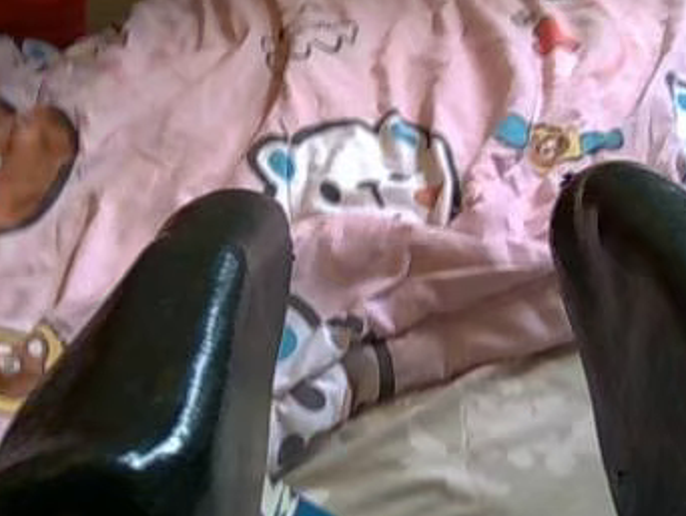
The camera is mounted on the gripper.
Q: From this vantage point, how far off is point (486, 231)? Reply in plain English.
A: It's about 591 mm away.
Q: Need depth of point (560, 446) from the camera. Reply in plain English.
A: 503 mm.
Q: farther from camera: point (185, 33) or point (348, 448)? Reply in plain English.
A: Point (185, 33) is further.
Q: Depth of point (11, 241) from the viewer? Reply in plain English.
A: I'd say 646 mm.
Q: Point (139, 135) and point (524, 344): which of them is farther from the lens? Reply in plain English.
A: I think point (139, 135).
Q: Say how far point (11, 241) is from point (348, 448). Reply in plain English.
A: Looks like 325 mm.
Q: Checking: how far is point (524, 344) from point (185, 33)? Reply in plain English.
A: They're about 553 mm apart.
